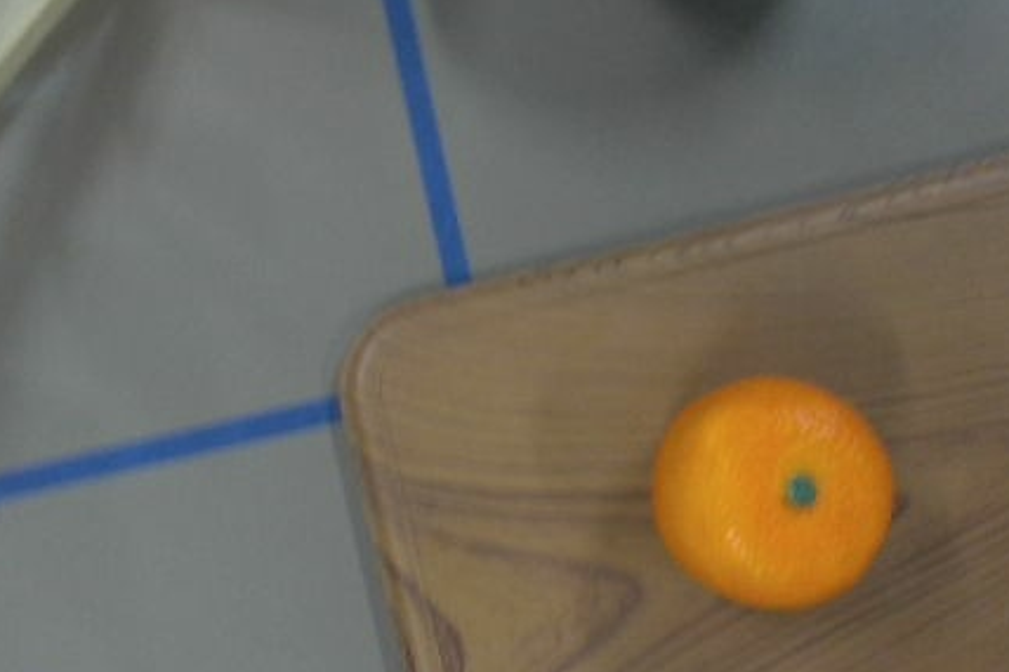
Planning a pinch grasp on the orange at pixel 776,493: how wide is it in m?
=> Somewhere near 0.072 m.
